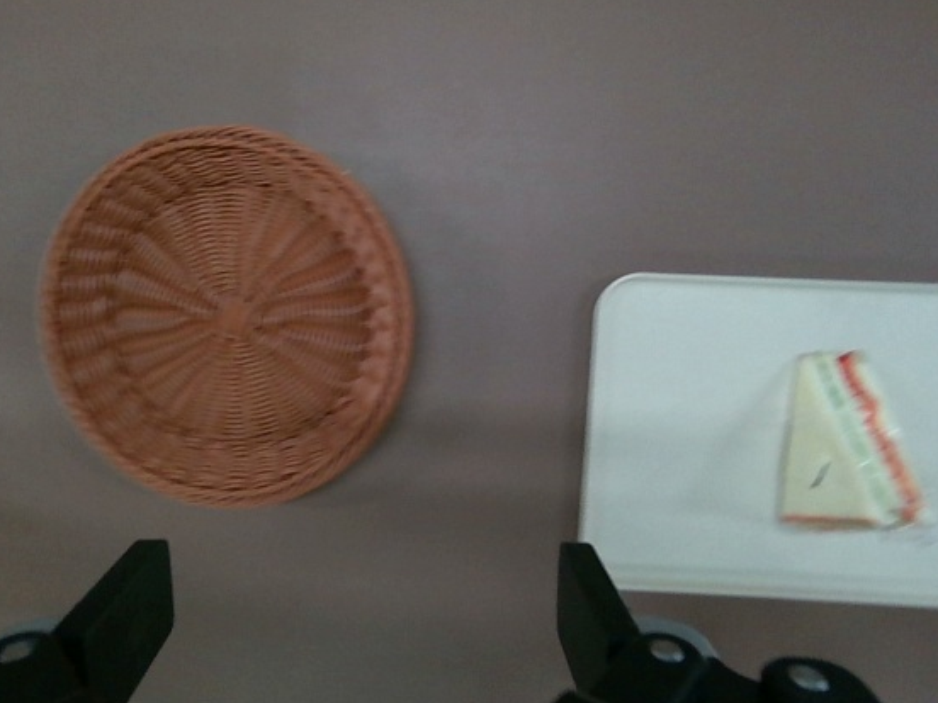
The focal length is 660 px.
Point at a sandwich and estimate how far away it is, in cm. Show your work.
Location: (845, 445)
Edge pixels: (850, 352), (850, 528)
Size in pixels = 528 - 352 = 176 px
Real size ≈ 14.7 cm
Depth = focal length × real size / size in pixels = 660 × 14.7 / 176 = 55.1 cm
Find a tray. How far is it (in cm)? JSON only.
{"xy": [687, 432], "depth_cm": 54.4}
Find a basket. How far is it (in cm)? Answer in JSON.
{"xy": [226, 313], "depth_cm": 54.5}
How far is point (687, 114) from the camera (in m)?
0.523
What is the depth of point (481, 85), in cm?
52.9
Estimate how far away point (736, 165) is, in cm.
52.4
